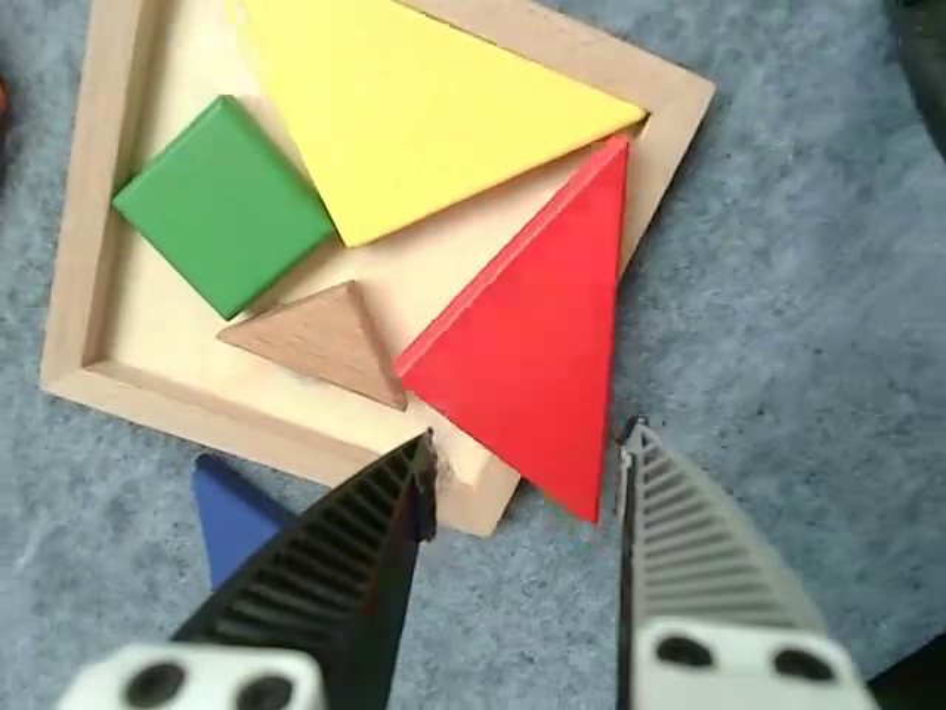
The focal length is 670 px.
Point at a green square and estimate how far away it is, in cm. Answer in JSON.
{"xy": [223, 207], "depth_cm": 14.5}
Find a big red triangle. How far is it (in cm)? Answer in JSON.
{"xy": [540, 348], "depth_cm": 14.8}
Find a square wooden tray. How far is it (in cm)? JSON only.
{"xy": [93, 222], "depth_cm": 15.1}
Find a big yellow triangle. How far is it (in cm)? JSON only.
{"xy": [430, 104], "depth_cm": 13.7}
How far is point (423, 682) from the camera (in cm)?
21.2
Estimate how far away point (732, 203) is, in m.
0.152
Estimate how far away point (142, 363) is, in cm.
17.0
